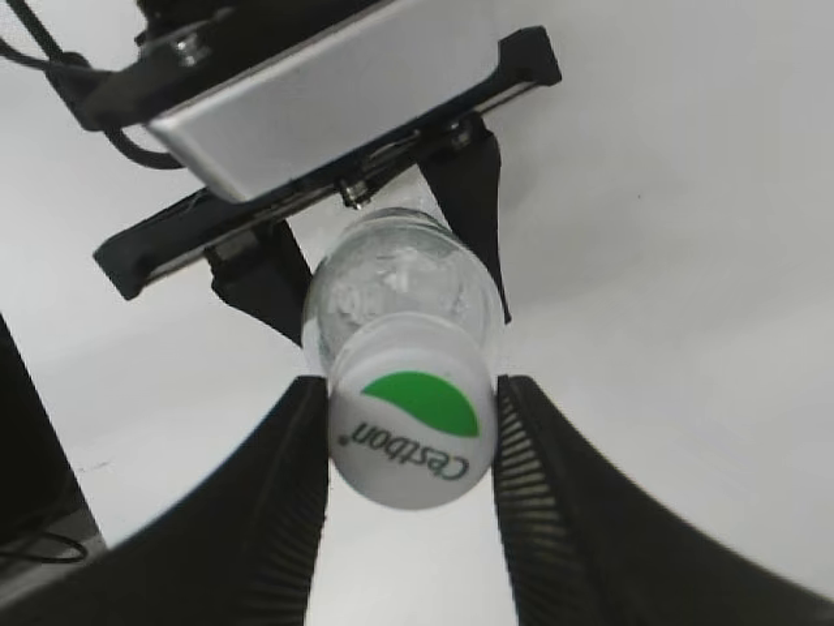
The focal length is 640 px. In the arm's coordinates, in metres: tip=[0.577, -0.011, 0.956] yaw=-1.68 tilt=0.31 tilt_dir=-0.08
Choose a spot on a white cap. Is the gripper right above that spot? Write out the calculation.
White cap: at (409, 437)
Going straight down, the gripper lands at: (414, 424)
Offset right in the image ≈ -0.001 m
Offset up in the image ≈ -0.001 m
Image right, in the arm's axes = (cos(yaw), sin(yaw)) = (cos(-1.68), sin(-1.68)) = (-0.109, -0.994)
Image up, in the arm's axes = (-sin(yaw), cos(yaw)) = (0.994, -0.109)
Move = offset right × image right + offset up × image up = -0.001 × (-0.109, -0.994) + (-0.001) × (0.994, -0.109) = (-0.001, 0.001) m
New position = tip + move = (0.577, -0.011) + (-0.001, 0.001) = (0.576, -0.010) m
Length of the move = √((-0.001)² + 0.001²) = 0.001 m
Lined up (within 0.02 m)? 0.001 < 0.02, so yes
